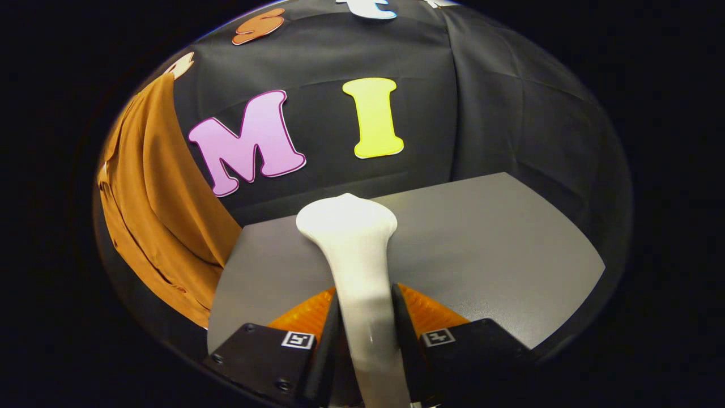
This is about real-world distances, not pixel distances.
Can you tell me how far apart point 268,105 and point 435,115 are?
56.4 centimetres

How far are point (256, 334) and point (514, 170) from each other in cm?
79.8

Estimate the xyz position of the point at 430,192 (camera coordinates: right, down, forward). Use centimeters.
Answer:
(9.5, -3.2, 26.5)

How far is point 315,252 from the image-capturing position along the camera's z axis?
20.7cm

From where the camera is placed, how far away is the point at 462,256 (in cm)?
15.6

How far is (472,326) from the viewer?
6.2cm

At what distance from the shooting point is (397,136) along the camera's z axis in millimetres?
581

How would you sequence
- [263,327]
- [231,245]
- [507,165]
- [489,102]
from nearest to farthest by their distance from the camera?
[263,327] < [231,245] < [489,102] < [507,165]

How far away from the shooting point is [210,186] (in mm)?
495

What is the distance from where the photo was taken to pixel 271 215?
645mm

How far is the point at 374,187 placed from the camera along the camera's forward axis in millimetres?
685

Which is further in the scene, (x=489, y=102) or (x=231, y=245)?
(x=489, y=102)

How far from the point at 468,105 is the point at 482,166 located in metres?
0.28

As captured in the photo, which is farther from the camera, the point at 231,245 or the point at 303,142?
the point at 303,142

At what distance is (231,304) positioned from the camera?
0.14 meters

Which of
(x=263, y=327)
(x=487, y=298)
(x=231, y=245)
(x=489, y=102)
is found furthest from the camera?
(x=489, y=102)

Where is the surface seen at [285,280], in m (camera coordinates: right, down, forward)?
(-0.086, 0.084, 0.172)

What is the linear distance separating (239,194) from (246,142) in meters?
0.22

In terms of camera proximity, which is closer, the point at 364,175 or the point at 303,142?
the point at 303,142

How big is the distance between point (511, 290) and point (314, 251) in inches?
8.39

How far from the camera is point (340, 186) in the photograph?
0.65 meters

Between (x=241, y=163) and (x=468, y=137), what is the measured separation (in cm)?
83.2

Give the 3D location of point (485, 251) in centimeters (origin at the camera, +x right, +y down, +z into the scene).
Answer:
(11.9, 4.5, 15.4)
